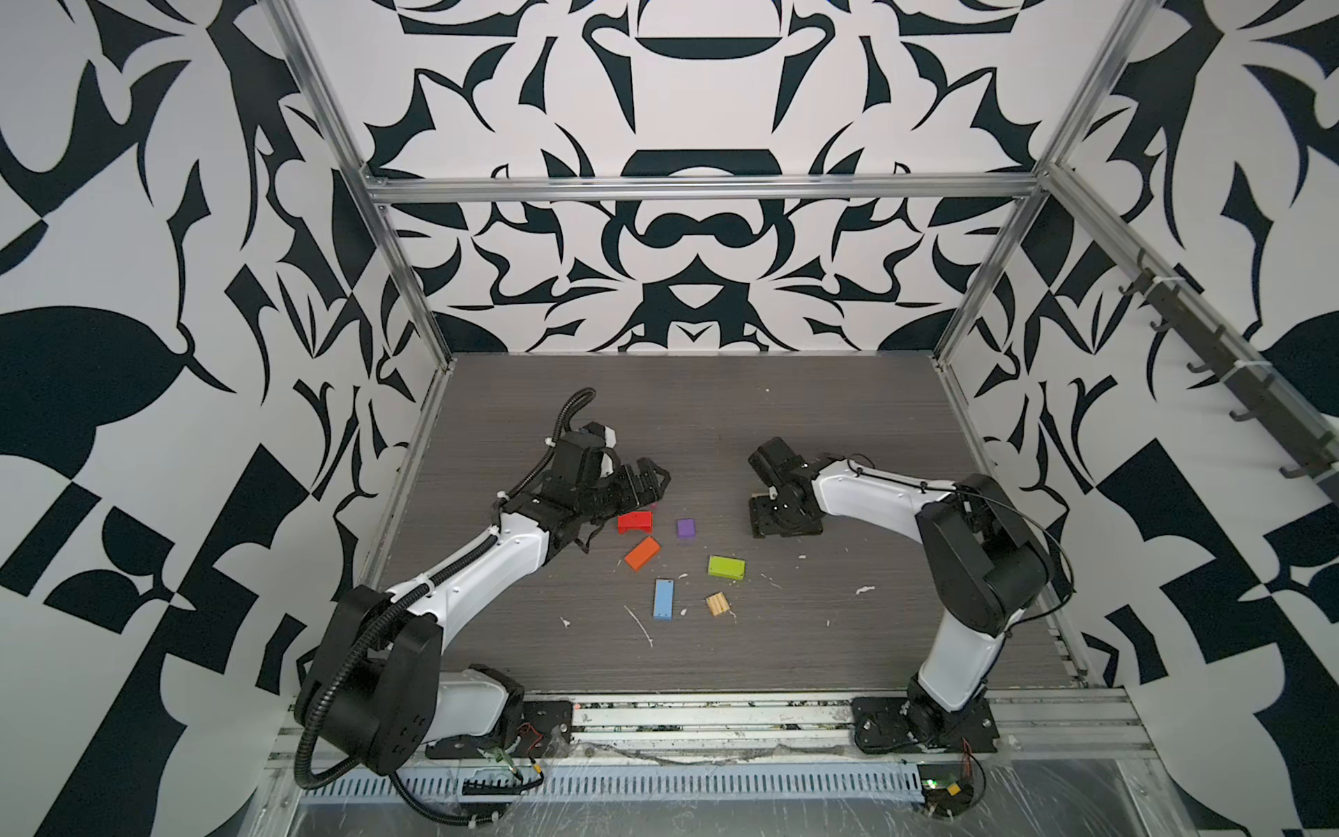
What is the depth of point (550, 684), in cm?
80.5
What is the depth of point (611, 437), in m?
0.830
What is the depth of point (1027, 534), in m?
0.513
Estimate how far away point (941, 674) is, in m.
0.627
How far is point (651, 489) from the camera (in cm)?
77.0
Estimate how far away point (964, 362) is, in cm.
124.9
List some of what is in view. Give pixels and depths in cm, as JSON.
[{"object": "red rectangular block", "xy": [641, 519], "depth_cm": 93.7}, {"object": "white slotted cable duct", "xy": [853, 779], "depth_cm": 71.9}, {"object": "green circuit board", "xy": [948, 790], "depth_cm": 71.3}, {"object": "orange rectangular block", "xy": [647, 548], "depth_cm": 92.7}, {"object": "aluminium base rail", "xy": [651, 732], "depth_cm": 76.2}, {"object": "small natural wood block", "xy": [717, 602], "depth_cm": 86.0}]
